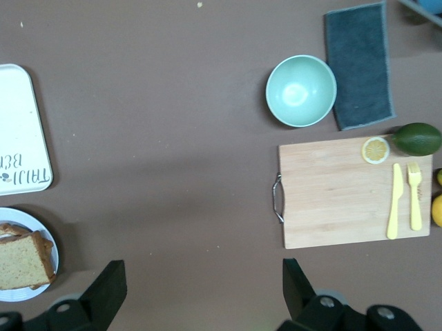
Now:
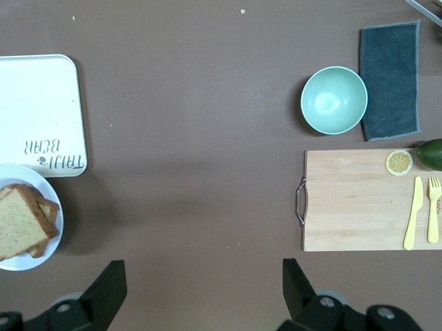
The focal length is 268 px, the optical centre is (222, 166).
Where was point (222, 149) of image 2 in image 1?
[191, 150]
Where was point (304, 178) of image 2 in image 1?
[279, 174]
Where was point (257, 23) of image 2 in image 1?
[216, 15]
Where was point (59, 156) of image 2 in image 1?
[23, 171]
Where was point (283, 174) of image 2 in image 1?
[257, 171]
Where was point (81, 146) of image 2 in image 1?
[44, 159]
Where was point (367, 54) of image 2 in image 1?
[334, 40]
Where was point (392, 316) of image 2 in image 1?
on the gripper
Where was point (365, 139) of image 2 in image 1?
[339, 129]
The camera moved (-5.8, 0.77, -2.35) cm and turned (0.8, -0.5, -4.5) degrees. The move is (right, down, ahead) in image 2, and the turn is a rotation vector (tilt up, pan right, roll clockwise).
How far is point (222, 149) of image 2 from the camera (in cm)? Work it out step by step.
Match in image 1: (191, 150)
Lens distortion: small
Corrected for the turn = (191, 150) rotated by (-0.8, 0.5, 4.5) degrees = (195, 151)
Shift in x = 195 - 222 = -27 px
Pixels from centre = 195 - 222 = -27 px
Depth = (focal length * move right - pixels from centre * move ahead) / shift = (268 * (-5.8) - (-27) * (-2.35)) / (-27) = (-1554.4 - 63.45) / (-27) = -1617.85 / (-27) = 59.9 cm
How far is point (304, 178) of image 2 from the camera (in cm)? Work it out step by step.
Match in image 1: (279, 174)
Lens distortion: small
Corrected for the turn = (279, 174) rotated by (-0.8, 0.5, 4.5) degrees = (281, 182)
Shift in x = 281 - 304 = -23 px
Pixels from centre = 281 - 222 = 59 px
Depth = (focal length * move right - pixels from centre * move ahead) / shift = (268 * (-5.8) - 59 * (-2.35)) / (-23) = (-1554.4 - (-138.65)) / (-23) = -1415.75 / (-23) = 61.6 cm
